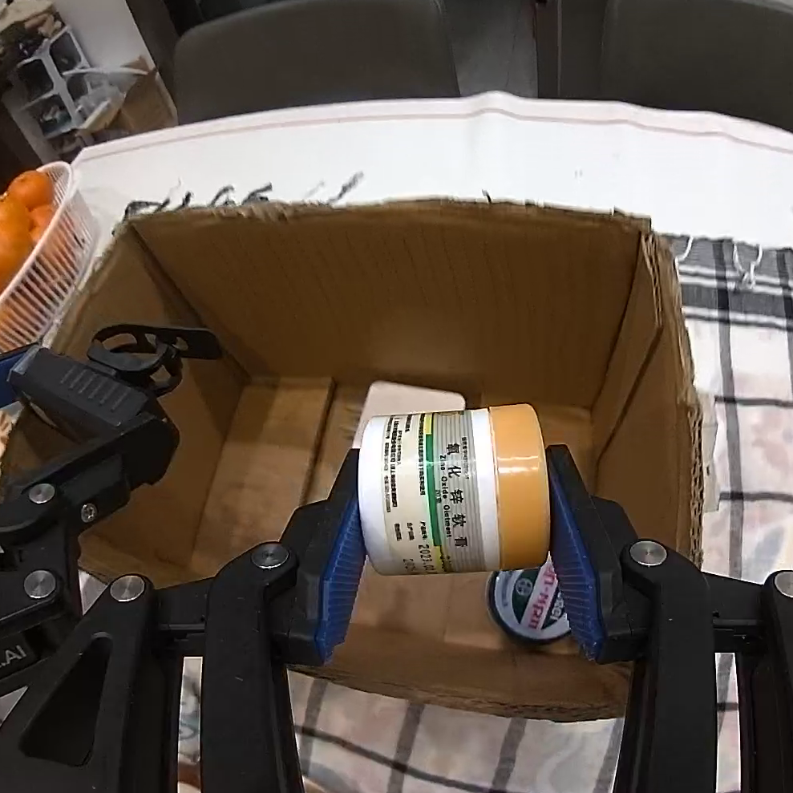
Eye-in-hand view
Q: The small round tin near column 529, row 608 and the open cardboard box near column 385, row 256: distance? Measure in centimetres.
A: ~16.5 cm.
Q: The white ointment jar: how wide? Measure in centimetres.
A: ~3.8 cm.
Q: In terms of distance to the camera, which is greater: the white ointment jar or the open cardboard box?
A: The open cardboard box.
